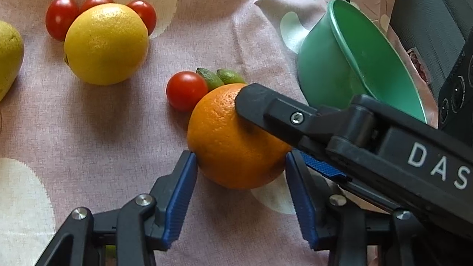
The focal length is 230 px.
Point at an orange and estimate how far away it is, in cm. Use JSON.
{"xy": [237, 155], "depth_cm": 10.7}
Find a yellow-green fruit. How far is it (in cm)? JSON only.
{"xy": [107, 41], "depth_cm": 10.3}
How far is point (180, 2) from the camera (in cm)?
18.0
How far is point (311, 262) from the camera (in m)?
0.12
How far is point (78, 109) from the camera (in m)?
0.12
